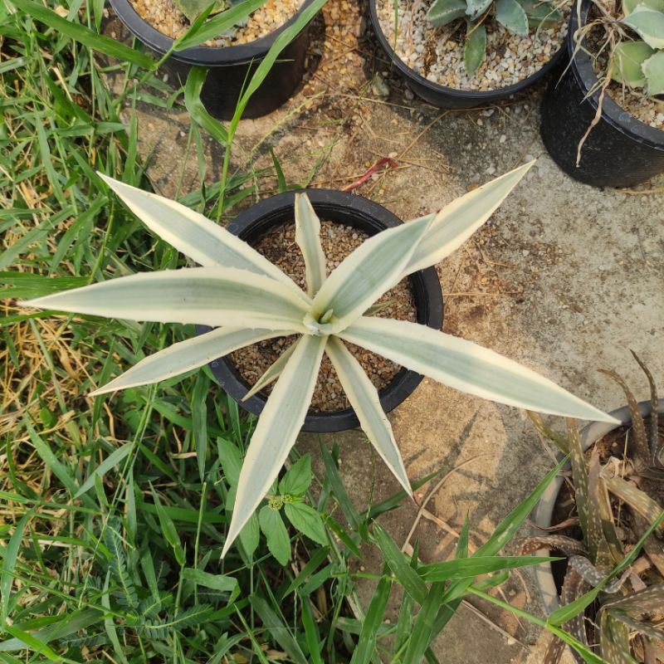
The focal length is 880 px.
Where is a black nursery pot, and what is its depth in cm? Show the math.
Pixel: (363, 222)
Edges: (323, 189), (341, 430)
Size in pixels = sqrt((341 - 323)^2 + (430 - 189)^2) = 242 px
Physical size: about 21.9 cm
Distance = focal length * physical size / size in pixels = 880 * 21.9 / 242 = 79.6 cm
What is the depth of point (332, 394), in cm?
84.0
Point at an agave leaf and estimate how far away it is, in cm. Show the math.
Pixel: (187, 300)
Edges: (25, 302), (306, 307)
Size in pixels = sqrt((306 - 25)^2 + (307 - 302)^2) = 281 px
Physical size: about 19.7 cm
Distance = focal length * physical size / size in pixels = 880 * 19.7 / 281 = 61.7 cm
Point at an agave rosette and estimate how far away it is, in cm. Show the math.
Pixel: (311, 317)
Edges: (33, 300), (610, 421)
Size in pixels = sqrt((610 - 33)^2 + (421 - 300)^2) = 590 px
Physical size: about 43.8 cm
Distance = focal length * physical size / size in pixels = 880 * 43.8 / 590 = 65.3 cm
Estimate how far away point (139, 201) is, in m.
0.653
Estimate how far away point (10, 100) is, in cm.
93.7
